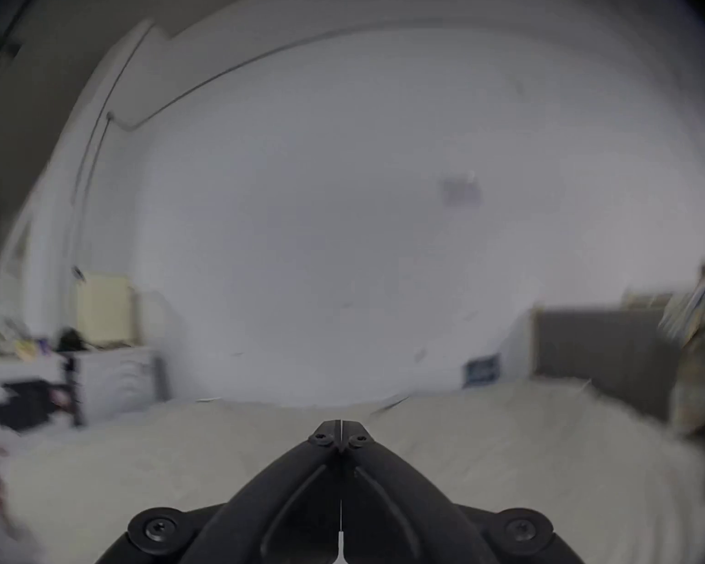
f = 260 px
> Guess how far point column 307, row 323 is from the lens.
130 centimetres
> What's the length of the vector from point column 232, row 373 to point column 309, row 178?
120 centimetres
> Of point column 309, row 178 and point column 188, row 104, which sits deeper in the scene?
point column 188, row 104
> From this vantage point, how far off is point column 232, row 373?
131 centimetres
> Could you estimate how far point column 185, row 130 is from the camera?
168 centimetres
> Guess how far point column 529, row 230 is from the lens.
122 centimetres
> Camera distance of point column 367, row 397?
120 centimetres
